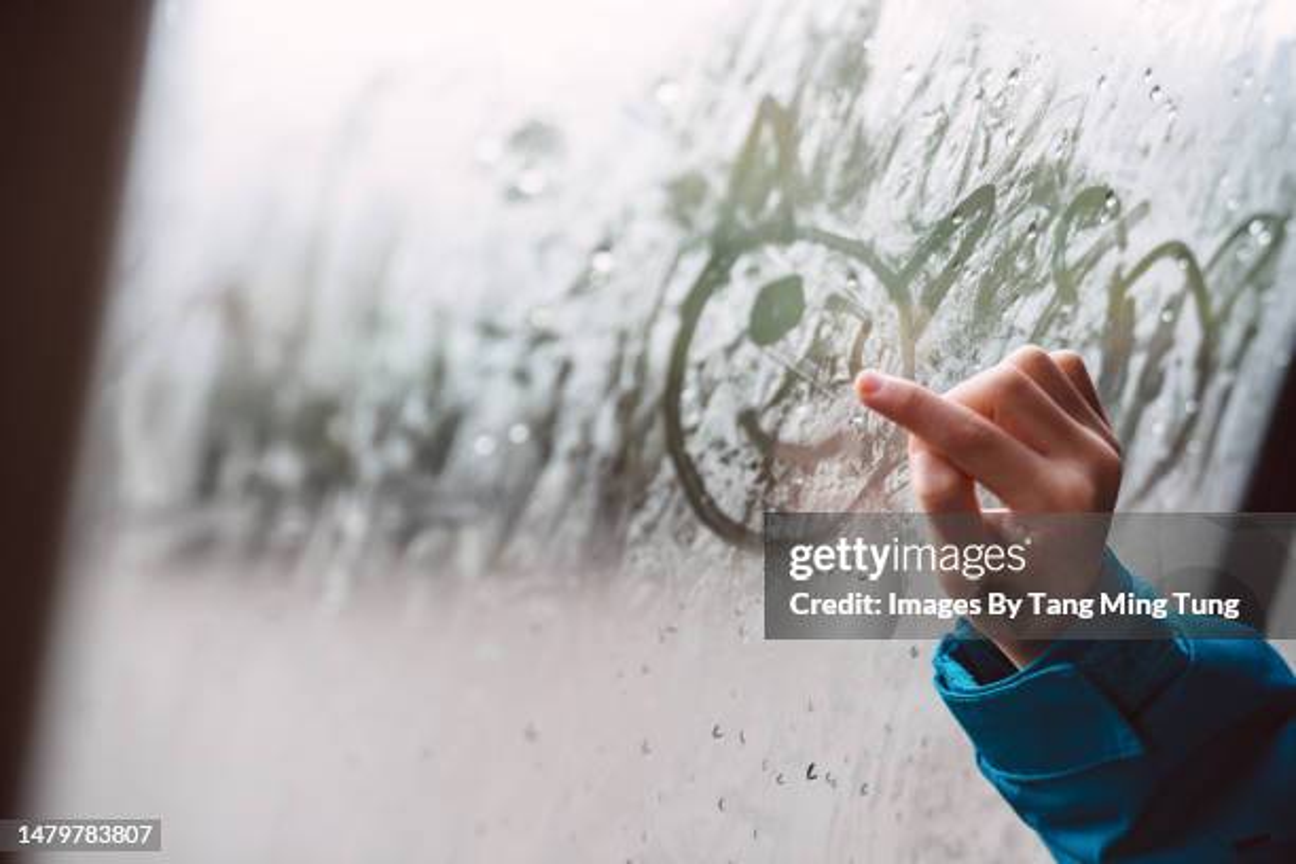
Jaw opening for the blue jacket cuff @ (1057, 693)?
8.5 centimeters

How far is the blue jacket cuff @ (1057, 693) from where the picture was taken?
64.1 centimeters

